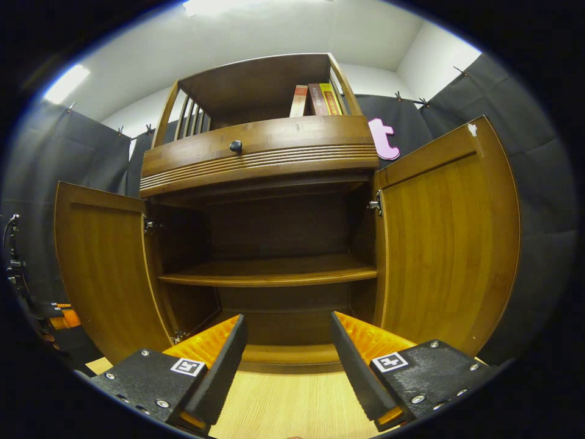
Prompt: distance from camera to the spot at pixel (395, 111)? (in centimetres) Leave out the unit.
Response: 91.7

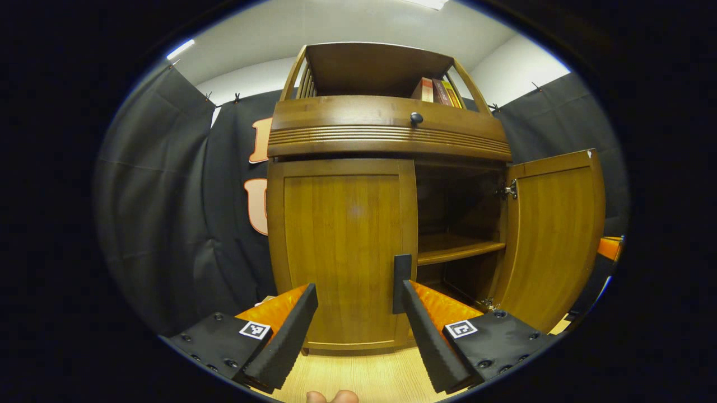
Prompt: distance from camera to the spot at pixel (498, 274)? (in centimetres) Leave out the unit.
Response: 33.7

